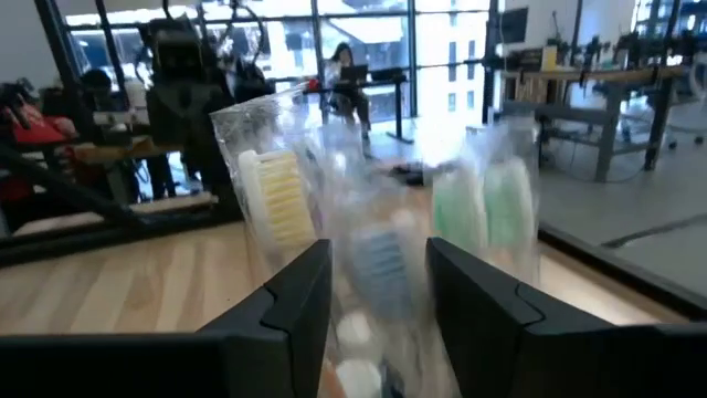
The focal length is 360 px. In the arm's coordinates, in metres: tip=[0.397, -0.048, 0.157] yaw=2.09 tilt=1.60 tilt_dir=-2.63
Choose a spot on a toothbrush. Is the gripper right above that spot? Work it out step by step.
Toothbrush: pixel (266, 187)
Spot straight below the gripper: (390, 297)
Error right in the picture ~ -0.048 m
Error up in the picture ~ 0.055 m
Picture right, in the arm's axes = (cos(yaw), sin(yaw)) = (cos(2.09), sin(2.09)) = (-0.496, 0.868)
Picture up, in the arm's axes = (-sin(yaw), cos(yaw)) = (-0.868, -0.496)
Move = error right * picture right + error up * picture up = -0.048 * (-0.496, 0.868) + 0.055 * (-0.868, -0.496) = (-0.024, -0.069) m
New position = tip + move = (0.397, -0.048) + (-0.024, -0.069) = (0.373, -0.117) m
Distance to move = sqrt((-0.024)**2 + (-0.069)**2) = 0.073 m
Lined up (within 0.02 m)? 0.073 >= 0.02, so no
